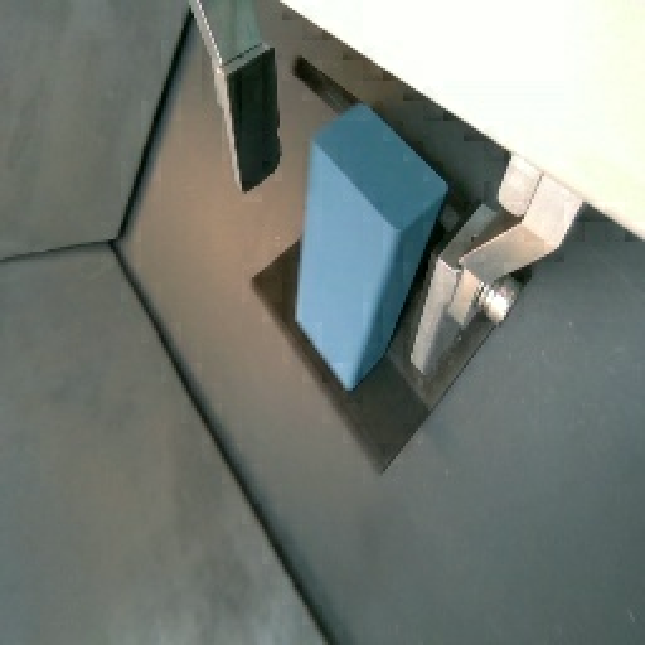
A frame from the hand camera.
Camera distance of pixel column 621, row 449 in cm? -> 18.4
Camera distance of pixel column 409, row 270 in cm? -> 17.5
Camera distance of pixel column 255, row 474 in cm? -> 31.6
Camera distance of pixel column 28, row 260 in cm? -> 39.3
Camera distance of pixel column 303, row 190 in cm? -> 27.0
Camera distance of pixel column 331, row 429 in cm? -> 27.3
